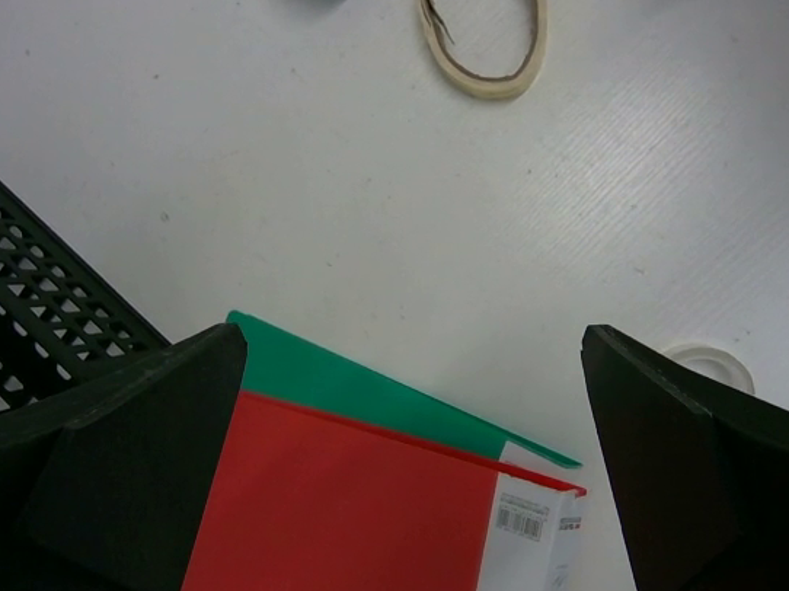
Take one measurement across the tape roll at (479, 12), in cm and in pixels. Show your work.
Actual size ≈ 7.6 cm
Opposite edges: (419, 12), (545, 12)
Size in pixels = 545 − 419 = 126 px
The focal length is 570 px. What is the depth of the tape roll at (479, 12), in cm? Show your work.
Depth = focal length × actual size ÷ size in pixels = 570 × 7.6 ÷ 126 = 34.4 cm
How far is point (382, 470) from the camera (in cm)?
34.1
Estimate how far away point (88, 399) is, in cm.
9.3
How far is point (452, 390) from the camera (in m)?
0.351
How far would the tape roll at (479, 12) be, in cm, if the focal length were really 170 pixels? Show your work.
Depth = focal length × actual size ÷ size in pixels = 170 × 7.6 ÷ 126 = 10.3 cm
